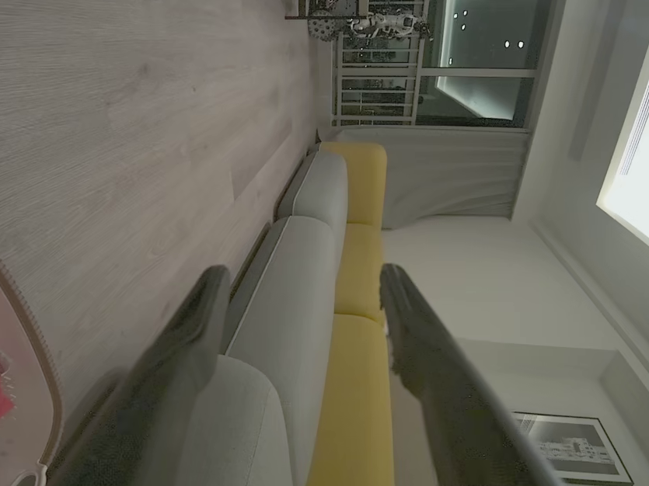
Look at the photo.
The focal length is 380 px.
Input: What's the as-the-crow-flies distance from the spot at pixel (371, 267) to the spot at pixel (180, 137)? [cm]
Output: 180 centimetres
Input: I want the one farther from the camera, the spot at pixel (404, 161) or the spot at pixel (278, 104).
Output: the spot at pixel (404, 161)
Input: Give me the range from the camera to the spot at pixel (245, 12). [cm]
Output: 138 centimetres
Input: How far from the spot at pixel (245, 12) is the spot at pixel (404, 161)? [cm]
Output: 254 centimetres
Input: Which object, the spot at pixel (371, 267) or the spot at pixel (180, 137), has more distance to the camera?
Output: the spot at pixel (371, 267)
Input: Which is the more distant of the spot at pixel (613, 57) and the spot at pixel (56, 63)?
Output: the spot at pixel (613, 57)
